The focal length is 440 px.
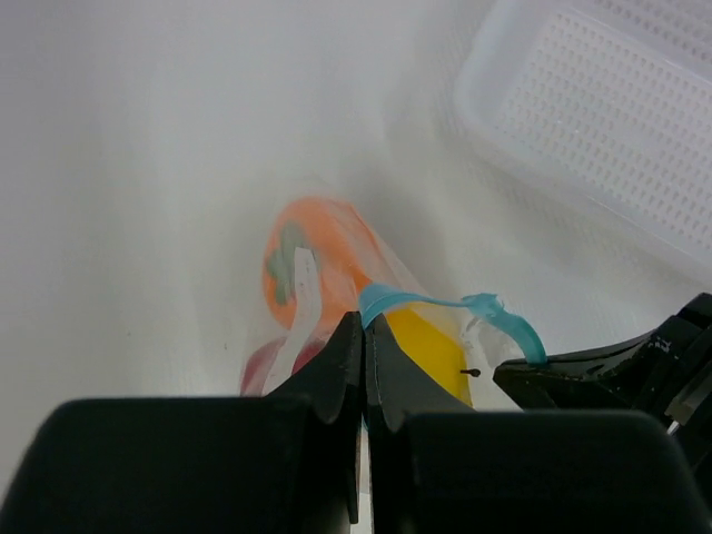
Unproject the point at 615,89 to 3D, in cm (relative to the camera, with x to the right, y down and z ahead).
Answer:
(25.1, -17.6, 42.4)

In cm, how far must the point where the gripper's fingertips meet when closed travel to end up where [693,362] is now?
12.3

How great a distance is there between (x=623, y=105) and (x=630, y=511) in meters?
0.493

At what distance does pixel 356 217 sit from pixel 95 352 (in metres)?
0.262

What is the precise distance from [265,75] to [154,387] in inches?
12.19

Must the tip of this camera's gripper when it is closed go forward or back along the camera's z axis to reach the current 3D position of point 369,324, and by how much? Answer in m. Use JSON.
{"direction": "back", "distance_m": 0.018}

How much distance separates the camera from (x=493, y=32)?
43.4cm

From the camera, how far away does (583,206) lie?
0.409 metres

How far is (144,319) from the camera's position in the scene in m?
0.386

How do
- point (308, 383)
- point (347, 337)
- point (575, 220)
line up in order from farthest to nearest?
point (575, 220) → point (347, 337) → point (308, 383)

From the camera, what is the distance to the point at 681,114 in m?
0.422

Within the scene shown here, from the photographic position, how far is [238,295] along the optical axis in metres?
0.391

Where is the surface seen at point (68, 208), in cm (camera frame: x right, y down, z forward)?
(-27.2, -5.5, 39.9)

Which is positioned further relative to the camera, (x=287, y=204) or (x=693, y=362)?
(x=287, y=204)

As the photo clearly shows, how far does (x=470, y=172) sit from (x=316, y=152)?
0.147 m

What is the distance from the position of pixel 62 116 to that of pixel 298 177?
0.237 metres

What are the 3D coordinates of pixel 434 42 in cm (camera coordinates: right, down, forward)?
(7.3, -22.5, 43.1)

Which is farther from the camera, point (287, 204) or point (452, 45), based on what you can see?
point (452, 45)

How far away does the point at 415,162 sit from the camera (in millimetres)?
413

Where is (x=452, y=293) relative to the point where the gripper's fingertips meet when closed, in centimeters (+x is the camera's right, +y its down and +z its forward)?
(8.1, 0.4, 24.7)

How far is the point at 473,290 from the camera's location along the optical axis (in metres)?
0.397

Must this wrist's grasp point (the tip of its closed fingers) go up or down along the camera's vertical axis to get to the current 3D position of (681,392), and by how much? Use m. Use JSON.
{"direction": "down", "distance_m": 0.027}

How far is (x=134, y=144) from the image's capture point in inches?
16.14

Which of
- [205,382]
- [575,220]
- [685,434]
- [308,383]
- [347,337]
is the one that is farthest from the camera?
[575,220]

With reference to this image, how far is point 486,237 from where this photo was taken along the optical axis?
40.4cm

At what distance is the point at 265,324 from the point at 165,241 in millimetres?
120
